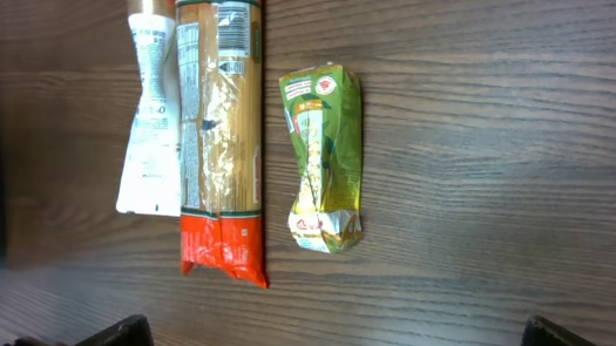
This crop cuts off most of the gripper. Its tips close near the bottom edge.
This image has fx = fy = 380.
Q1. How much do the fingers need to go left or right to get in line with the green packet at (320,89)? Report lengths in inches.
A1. Left 0.4 inches.

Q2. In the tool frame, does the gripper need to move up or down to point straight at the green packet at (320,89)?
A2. Up.

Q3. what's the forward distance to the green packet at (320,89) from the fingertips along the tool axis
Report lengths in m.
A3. 0.209 meters.

